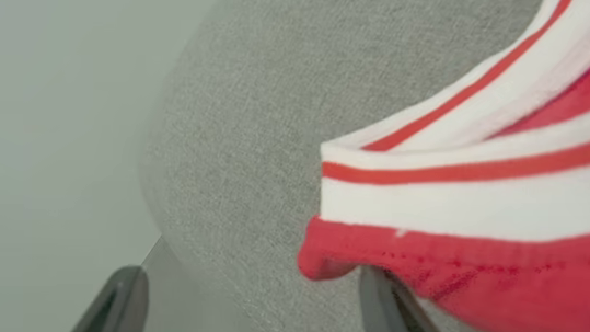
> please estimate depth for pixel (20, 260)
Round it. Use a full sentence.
The camera's distance to pixel (20, 260) comes out to 0.68 m.
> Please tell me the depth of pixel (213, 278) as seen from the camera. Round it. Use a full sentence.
Pixel (213, 278) is at a depth of 0.27 m.
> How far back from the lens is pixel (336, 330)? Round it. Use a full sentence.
The image puts pixel (336, 330) at a depth of 0.20 m.
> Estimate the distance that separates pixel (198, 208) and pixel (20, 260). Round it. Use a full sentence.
The 3D distance between pixel (198, 208) and pixel (20, 260) comes to 0.50 m.
